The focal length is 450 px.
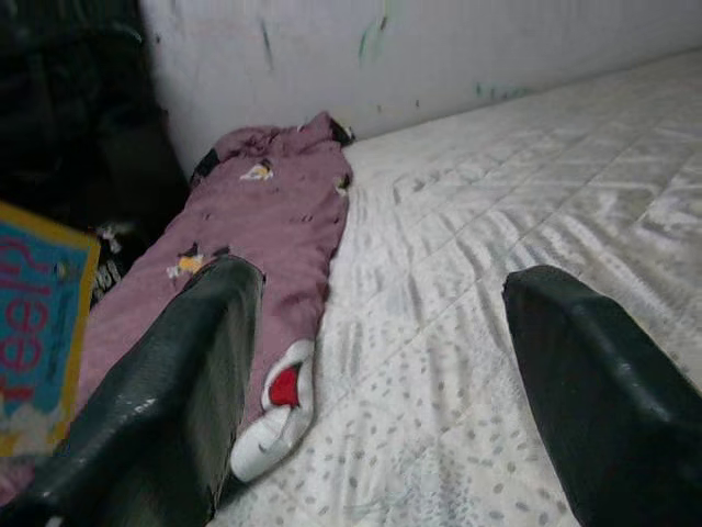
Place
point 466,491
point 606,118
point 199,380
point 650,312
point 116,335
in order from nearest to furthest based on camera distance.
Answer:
point 199,380
point 466,491
point 650,312
point 116,335
point 606,118

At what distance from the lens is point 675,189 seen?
0.572 meters

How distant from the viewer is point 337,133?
1340 mm

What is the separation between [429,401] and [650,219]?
36.6 cm

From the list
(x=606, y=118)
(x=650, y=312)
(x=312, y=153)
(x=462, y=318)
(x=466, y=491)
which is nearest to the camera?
(x=466, y=491)

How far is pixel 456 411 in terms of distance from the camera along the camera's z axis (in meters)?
0.351

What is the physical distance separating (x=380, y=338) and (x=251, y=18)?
1192 millimetres

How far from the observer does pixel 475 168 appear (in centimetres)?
86.0

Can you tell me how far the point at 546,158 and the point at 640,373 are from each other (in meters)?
0.824

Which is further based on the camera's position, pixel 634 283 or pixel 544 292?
pixel 634 283

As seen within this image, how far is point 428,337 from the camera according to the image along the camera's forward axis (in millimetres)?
444

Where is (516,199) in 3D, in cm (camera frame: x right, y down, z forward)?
(25.5, -9.1, 68.1)

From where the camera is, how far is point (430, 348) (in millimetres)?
428

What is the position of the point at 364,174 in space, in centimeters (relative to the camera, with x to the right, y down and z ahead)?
(3.7, -20.0, 105.2)

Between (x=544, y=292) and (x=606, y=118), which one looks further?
(x=606, y=118)

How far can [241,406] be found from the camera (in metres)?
0.087

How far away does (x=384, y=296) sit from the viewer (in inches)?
21.15

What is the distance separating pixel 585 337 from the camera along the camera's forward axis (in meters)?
0.070

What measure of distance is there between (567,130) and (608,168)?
0.273 meters

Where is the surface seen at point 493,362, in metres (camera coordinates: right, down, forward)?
(0.124, 0.089, 0.385)

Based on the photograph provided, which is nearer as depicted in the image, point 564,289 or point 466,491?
point 564,289

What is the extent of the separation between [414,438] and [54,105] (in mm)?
1097

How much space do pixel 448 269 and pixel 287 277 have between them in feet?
0.673
